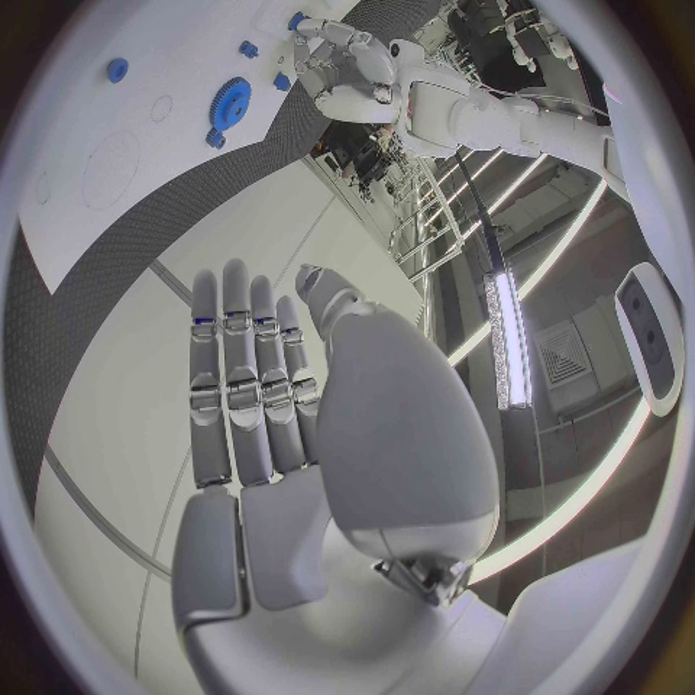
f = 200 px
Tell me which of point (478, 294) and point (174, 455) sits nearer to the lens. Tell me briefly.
Point (174, 455) is nearer the lens.
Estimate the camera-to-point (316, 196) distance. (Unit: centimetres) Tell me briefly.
Around 121.7 cm.
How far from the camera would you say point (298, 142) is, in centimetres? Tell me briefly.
Estimated at 46.6 cm.
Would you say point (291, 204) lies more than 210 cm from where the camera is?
no
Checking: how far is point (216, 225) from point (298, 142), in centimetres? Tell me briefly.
My estimate is 71.6 cm.
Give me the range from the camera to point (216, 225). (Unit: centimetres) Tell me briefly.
It's roughly 89.1 cm from the lens.
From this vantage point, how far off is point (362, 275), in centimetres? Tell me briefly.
Estimated at 138.3 cm.
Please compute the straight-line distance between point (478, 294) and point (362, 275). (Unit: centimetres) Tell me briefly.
Around 185.2 cm, point to point.
